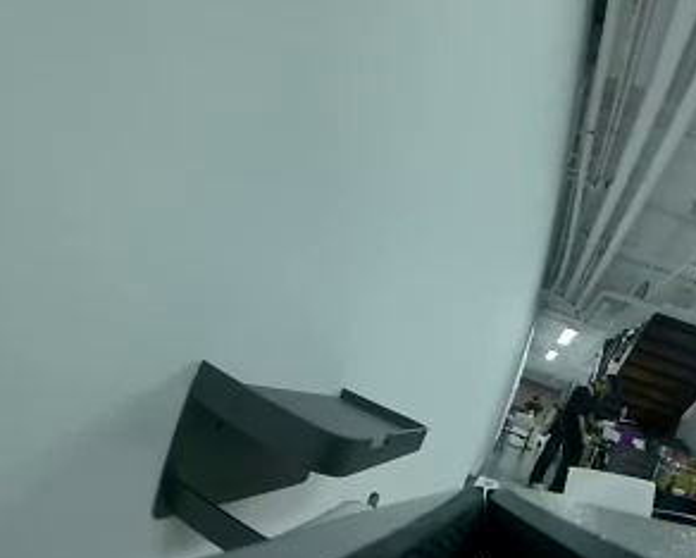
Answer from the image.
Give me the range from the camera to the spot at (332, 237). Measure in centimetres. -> around 26.6 cm
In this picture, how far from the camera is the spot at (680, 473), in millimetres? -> around 2097 mm
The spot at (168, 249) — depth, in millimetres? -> around 165 mm
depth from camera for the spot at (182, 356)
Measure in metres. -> around 0.185 m
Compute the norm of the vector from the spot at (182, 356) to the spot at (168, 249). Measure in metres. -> around 0.055 m
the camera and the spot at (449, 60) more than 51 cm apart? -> no
